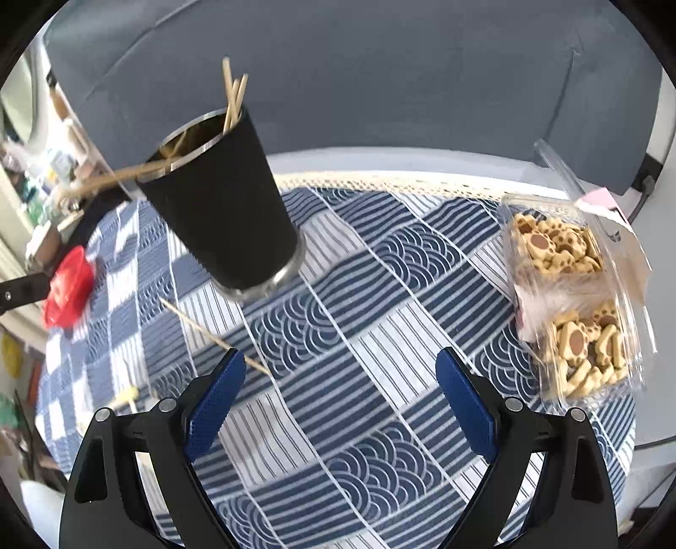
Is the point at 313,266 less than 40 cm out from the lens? yes
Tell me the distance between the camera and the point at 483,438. roughly 6.2 cm
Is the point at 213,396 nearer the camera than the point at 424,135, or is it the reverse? the point at 213,396
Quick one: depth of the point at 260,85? roughly 28.0 cm
